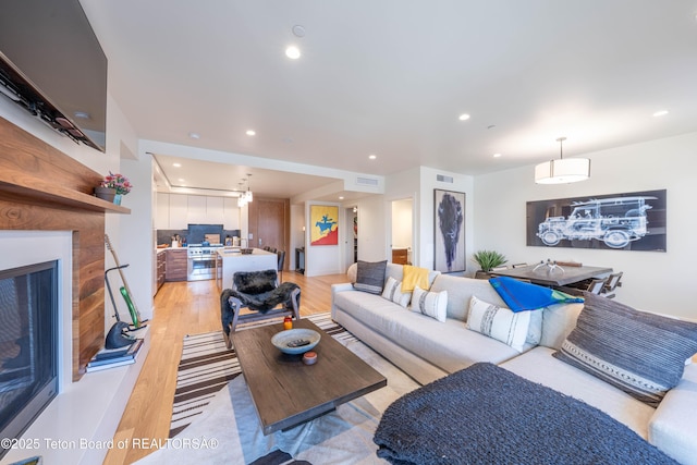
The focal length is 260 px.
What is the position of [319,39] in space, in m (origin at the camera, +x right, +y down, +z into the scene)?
(-0.21, -1.37, 1.83)

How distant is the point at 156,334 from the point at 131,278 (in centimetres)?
101

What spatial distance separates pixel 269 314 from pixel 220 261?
253 cm

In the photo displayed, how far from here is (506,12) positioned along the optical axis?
161 centimetres

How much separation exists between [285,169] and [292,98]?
2378 mm

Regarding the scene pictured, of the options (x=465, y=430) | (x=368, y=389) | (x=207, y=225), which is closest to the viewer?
(x=465, y=430)

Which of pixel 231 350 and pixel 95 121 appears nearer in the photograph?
pixel 95 121

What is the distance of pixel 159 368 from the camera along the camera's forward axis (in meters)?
2.41

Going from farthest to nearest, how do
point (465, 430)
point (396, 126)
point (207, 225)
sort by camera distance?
1. point (207, 225)
2. point (396, 126)
3. point (465, 430)

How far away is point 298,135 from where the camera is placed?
360 centimetres

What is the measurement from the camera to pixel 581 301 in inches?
75.1

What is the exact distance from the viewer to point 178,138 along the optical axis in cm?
371

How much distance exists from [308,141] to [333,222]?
4171 millimetres

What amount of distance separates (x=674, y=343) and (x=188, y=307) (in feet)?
17.5

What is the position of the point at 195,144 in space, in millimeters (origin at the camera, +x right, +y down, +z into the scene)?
(-2344, -1351, 3924)

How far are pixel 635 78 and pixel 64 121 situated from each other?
169 inches

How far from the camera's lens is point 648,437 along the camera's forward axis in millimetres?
1058

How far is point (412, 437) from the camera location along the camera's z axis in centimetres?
100

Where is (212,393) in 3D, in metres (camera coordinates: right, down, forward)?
(-1.09, 1.30, 2.06)

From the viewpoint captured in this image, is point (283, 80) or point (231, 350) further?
point (231, 350)

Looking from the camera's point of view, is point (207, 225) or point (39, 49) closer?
point (39, 49)

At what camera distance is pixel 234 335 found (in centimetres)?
227

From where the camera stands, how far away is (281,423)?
1.27 metres
